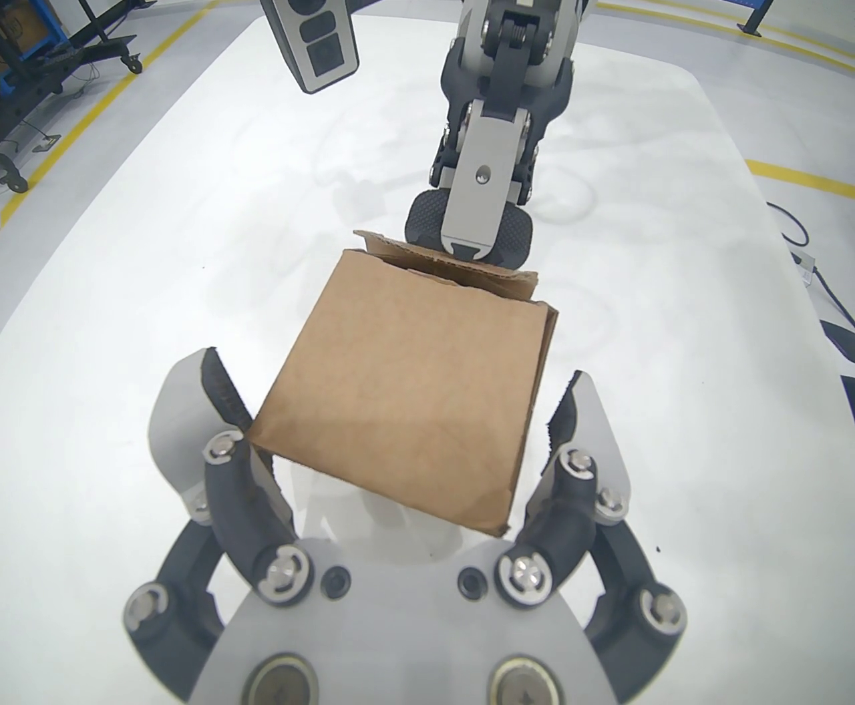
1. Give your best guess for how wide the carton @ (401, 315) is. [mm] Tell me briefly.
The physical width of the carton @ (401, 315) comes out to 82mm.
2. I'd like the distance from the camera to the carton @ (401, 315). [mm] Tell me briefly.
The range from the camera to the carton @ (401, 315) is 115mm.
